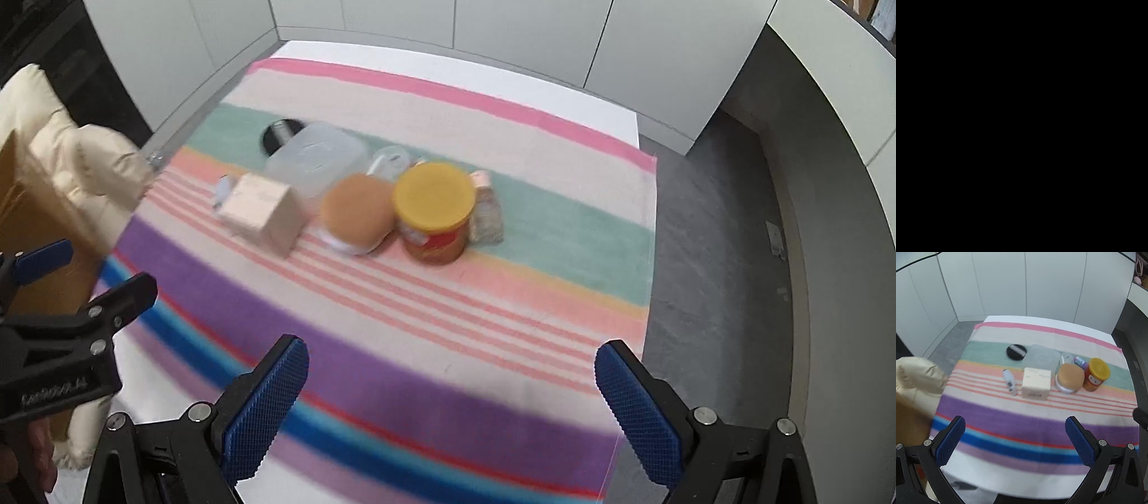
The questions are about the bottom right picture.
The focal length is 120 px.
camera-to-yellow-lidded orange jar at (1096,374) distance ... 211 millimetres
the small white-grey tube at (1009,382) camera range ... 235 millimetres
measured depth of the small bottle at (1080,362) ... 286 millimetres
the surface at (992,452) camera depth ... 189 millimetres
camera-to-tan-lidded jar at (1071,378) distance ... 238 millimetres
